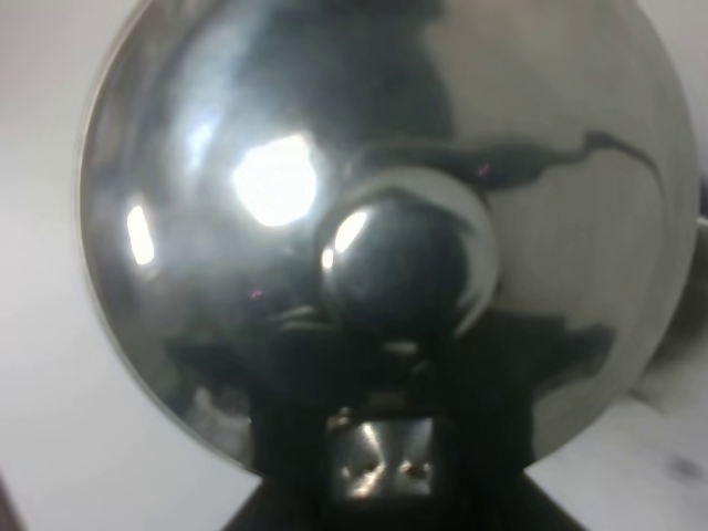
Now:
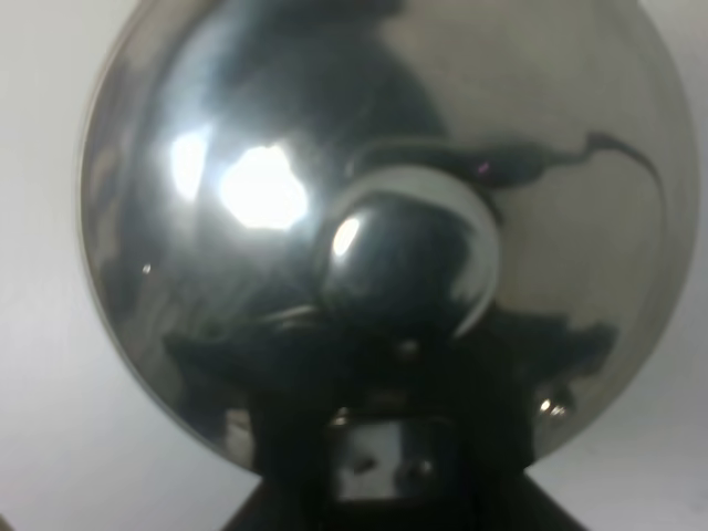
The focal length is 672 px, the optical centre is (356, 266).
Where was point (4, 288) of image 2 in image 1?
[139, 482]
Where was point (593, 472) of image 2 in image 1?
out of view
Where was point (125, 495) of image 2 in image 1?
out of view
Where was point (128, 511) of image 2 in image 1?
out of view
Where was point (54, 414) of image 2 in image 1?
out of view
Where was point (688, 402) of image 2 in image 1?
out of view
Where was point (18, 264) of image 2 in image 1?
[157, 466]
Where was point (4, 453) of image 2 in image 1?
out of view
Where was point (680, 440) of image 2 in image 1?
out of view
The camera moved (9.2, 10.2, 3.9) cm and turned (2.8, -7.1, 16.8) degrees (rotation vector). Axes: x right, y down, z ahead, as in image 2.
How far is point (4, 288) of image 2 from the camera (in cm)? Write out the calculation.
Match in image 1: (139, 482)
Lens distortion: small
Corrected for the turn = (139, 482) rotated by (-2.8, 7.1, -16.8) degrees = (299, 554)
Shift in x = 299 - 4 = 295 px
Pixels from centre = 299 - 356 = -57 px
Depth = (focal length * move right - pixels from centre * move ahead) / shift = (672 * 9.2 - (-57) * 3.9) / 295 = (6182.4 - (-222.3)) / 295 = 6404.7 / 295 = 21.7 cm
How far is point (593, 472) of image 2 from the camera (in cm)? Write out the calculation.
Match in image 1: out of view, so can't triangulate
Depth by eye: about 21.3 cm
